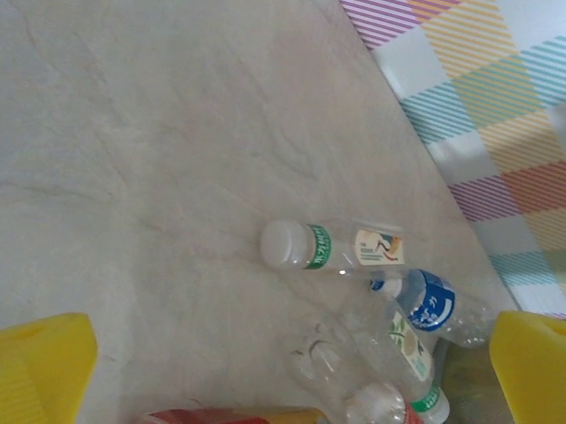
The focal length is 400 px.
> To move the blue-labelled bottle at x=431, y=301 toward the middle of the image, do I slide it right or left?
Left
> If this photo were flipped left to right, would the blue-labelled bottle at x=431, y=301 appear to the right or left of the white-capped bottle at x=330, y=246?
Left
